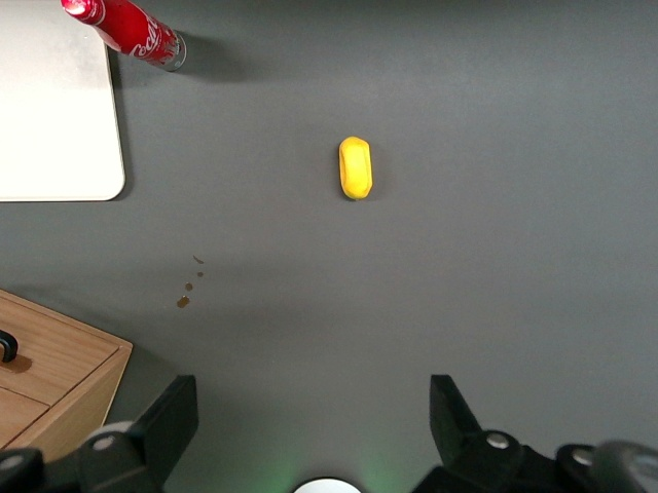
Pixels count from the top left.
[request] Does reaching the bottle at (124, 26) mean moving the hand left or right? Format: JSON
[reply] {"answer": "left"}
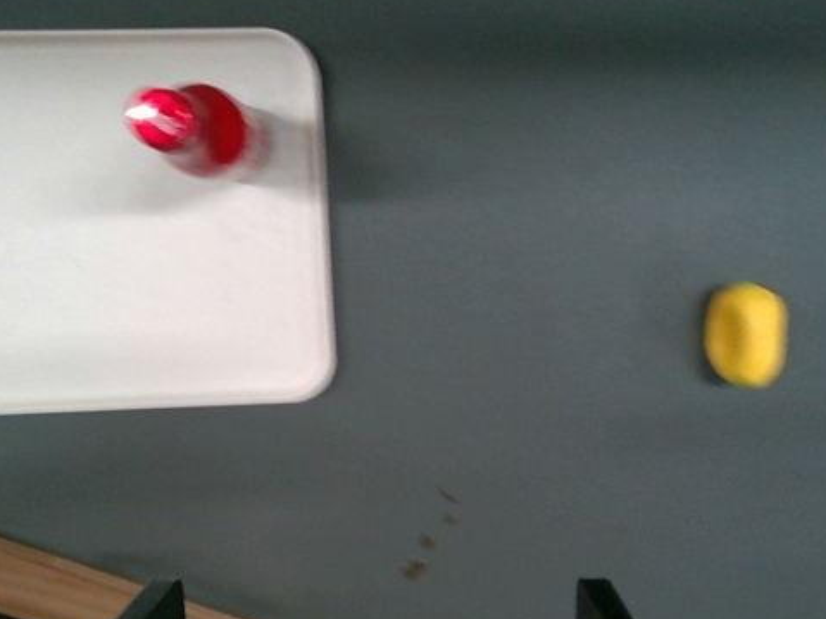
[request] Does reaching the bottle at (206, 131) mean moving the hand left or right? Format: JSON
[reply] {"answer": "left"}
